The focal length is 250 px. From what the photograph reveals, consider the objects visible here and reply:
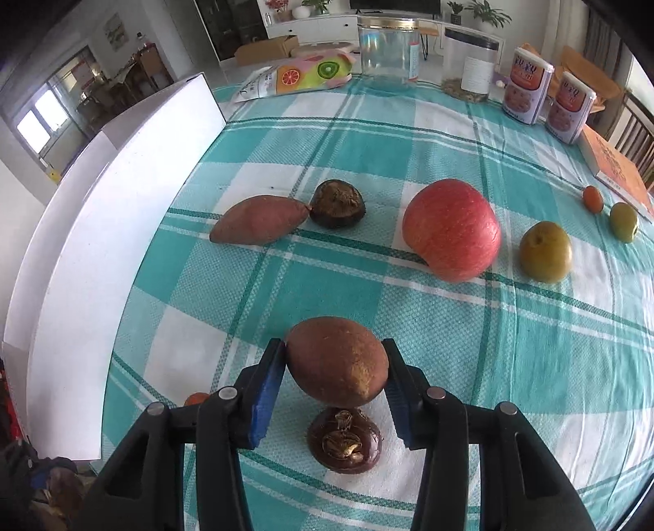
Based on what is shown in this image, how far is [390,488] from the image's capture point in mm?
117

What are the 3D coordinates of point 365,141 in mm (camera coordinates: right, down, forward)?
(37, -150, 238)

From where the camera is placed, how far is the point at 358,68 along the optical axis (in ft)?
0.98

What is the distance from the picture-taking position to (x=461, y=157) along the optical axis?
0.707 feet

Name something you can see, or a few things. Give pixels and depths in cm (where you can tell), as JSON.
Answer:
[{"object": "red apple", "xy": [451, 230], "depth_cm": 12.6}, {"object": "orange book", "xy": [612, 172]}, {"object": "snack bag", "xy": [302, 75], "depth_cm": 28.6}, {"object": "white box wall", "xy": [102, 228]}, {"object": "sweet potato", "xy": [336, 360], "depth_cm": 8.9}, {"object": "green fruit", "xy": [546, 251], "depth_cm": 13.1}]

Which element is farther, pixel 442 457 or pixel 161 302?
pixel 161 302

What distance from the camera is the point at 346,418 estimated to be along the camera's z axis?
0.13 m

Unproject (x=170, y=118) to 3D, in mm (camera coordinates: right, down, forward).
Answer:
(-183, -186, 198)

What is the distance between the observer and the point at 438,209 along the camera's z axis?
0.422 feet

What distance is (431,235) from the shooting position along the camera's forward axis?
0.13 metres

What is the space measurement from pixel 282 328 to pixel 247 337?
0.091 ft

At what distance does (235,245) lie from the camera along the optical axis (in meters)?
0.21

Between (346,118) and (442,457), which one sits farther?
(346,118)

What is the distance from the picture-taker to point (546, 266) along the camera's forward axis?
0.443 feet

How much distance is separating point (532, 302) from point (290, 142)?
289mm

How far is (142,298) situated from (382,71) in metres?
0.43

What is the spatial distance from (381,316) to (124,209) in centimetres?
25.7
